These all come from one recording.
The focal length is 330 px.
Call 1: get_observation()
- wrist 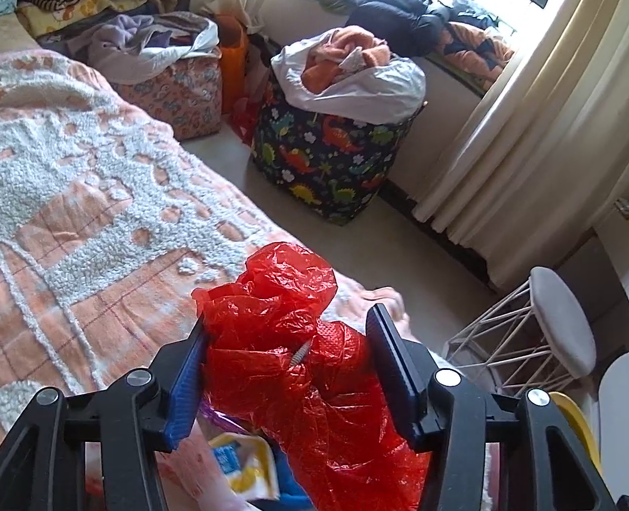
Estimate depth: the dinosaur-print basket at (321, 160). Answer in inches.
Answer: Roughly 39.7 inches.
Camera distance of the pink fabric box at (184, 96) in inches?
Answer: Roughly 38.8 inches.
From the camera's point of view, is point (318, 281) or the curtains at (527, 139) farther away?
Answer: The curtains at (527, 139).
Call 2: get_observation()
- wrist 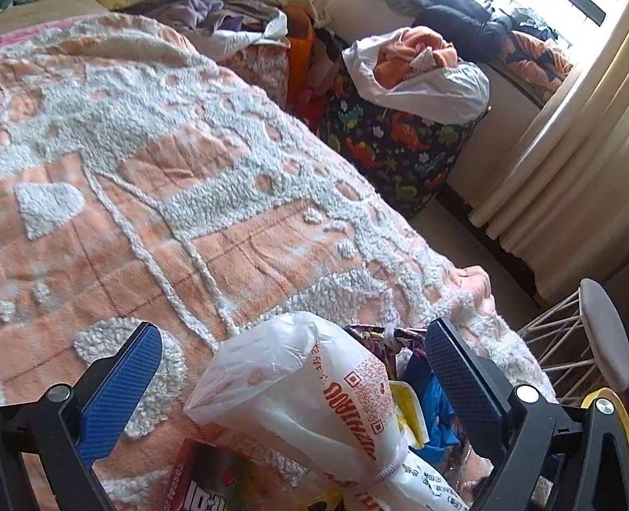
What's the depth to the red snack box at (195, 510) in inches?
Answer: Roughly 3.4 inches.
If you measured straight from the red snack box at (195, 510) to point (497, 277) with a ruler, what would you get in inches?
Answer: Roughly 56.8 inches.
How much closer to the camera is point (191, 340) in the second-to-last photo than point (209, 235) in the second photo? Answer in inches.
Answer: 3.7 inches.
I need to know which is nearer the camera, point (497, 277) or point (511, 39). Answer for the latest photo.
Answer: Point (511, 39).
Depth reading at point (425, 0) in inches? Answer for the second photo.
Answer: Roughly 39.3 inches.
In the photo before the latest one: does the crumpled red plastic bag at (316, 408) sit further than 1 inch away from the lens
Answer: Yes.
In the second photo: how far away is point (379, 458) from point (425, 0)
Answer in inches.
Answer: Roughly 59.7 inches.
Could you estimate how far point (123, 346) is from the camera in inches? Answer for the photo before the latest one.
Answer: Roughly 6.6 inches.
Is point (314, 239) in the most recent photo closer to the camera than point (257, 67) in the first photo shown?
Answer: Yes.
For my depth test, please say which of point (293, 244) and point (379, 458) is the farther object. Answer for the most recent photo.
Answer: Point (293, 244).
